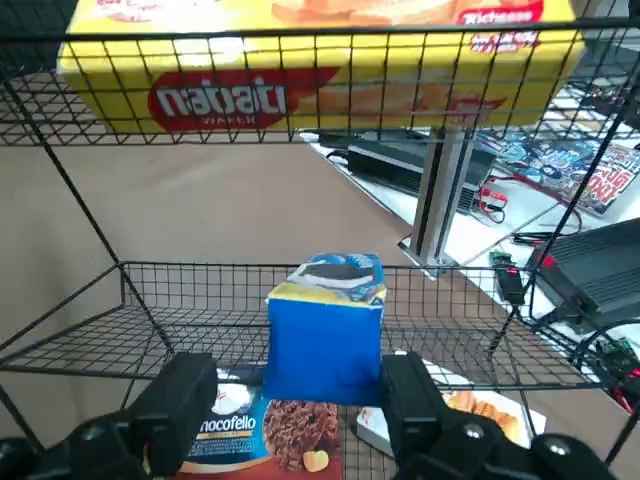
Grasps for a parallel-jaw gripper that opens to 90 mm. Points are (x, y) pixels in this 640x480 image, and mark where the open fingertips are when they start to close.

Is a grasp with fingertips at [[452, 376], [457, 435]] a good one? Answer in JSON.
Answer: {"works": false, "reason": "blocked"}

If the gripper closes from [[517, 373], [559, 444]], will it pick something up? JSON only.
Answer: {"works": true}

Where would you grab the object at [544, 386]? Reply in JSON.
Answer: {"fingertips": [[508, 435], [511, 381]]}

